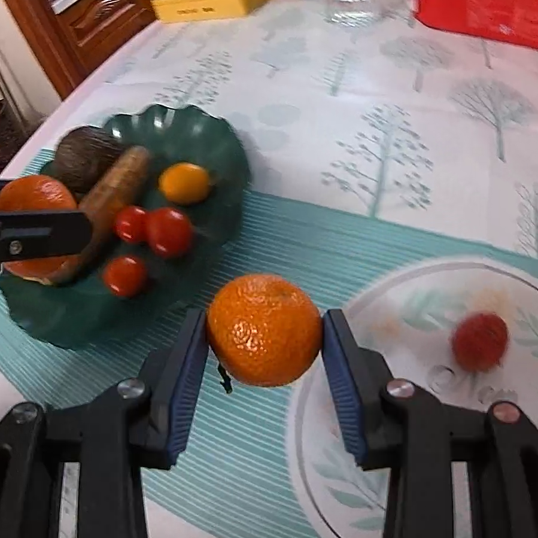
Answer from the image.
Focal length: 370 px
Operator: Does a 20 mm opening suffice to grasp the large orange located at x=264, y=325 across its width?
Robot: No
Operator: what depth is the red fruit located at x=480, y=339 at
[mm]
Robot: 161 mm
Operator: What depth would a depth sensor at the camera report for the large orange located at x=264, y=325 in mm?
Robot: 106 mm
